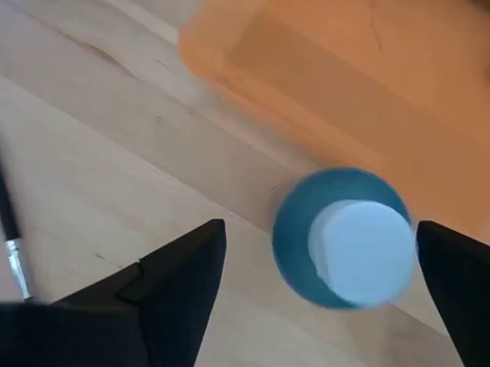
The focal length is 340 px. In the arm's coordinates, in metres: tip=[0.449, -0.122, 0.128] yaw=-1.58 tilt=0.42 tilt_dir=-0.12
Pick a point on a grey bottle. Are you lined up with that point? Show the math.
Grey bottle: pixel (362, 247)
Spot straight below the gripper: (325, 235)
Error right in the image: about 0.007 m
Error up in the image: about 0.000 m
Image right, in the arm's axes = (cos(yaw), sin(yaw)) = (cos(-1.58), sin(-1.58)) = (-0.009, -1.000)
Image up, in the arm's axes = (-sin(yaw), cos(yaw)) = (1.000, -0.009)
Move = error right * image right + error up * image up = 0.007 * (-0.009, -1.000) + 0.000 * (1.000, -0.009) = (0.000, -0.007) m
Goal = tip + move = (0.449, -0.122) + (0.000, -0.007) = (0.449, -0.129) m
Length of the move = sqrt(0.000^2 + (-0.007)^2) = 0.007 m
Lined up (within 0.02 m)? 0.007 < 0.02, so yes
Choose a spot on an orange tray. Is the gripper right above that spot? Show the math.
Orange tray: pixel (357, 77)
Spot straight below the gripper: (325, 235)
Error right in the image: about 0.046 m
Error up in the image: about 0.103 m
Image right, in the arm's axes = (cos(yaw), sin(yaw)) = (cos(-1.58), sin(-1.58)) = (-0.009, -1.000)
Image up, in the arm's axes = (-sin(yaw), cos(yaw)) = (1.000, -0.009)
Move = error right * image right + error up * image up = 0.046 * (-0.009, -1.000) + 0.103 * (1.000, -0.009) = (0.103, -0.047) m
Goal = tip + move = (0.449, -0.122) + (0.103, -0.047) = (0.552, -0.169) m
Length of the move = sqrt(0.103^2 + (-0.047)^2) = 0.113 m
Lined up (within 0.02 m)? 0.113 >= 0.02, so no
